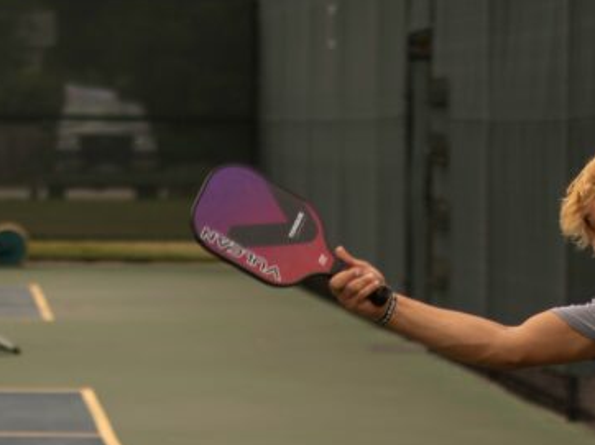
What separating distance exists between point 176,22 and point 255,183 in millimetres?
23008

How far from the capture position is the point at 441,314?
4.75 metres

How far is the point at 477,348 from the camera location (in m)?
4.74

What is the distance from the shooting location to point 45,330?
18.0 metres

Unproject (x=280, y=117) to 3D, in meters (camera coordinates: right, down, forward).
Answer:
(-0.19, -1.14, 25.78)

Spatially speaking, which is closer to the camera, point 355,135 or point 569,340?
point 569,340

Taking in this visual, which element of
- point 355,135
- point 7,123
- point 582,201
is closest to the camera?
point 582,201

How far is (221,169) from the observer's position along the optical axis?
192 inches

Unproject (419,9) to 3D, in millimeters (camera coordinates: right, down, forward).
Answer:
(902, -1575, 17478)

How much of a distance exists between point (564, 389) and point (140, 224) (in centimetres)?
1393

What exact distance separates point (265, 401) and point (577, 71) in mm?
2699

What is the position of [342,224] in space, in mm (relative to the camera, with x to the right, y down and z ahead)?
(414, 15, 21751)

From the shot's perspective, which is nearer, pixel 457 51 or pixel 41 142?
pixel 457 51

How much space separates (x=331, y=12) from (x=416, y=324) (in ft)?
58.6

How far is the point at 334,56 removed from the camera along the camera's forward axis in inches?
864

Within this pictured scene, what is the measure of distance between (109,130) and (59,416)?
14.7 m

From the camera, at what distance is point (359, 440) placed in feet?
38.9

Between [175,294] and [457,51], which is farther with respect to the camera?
[175,294]

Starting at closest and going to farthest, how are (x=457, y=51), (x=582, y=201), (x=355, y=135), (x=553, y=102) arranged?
(x=582, y=201)
(x=553, y=102)
(x=457, y=51)
(x=355, y=135)

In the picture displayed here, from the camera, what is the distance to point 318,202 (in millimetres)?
23349

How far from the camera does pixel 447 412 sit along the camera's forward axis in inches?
519

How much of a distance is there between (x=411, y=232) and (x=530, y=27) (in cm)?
446

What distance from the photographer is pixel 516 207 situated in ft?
45.7
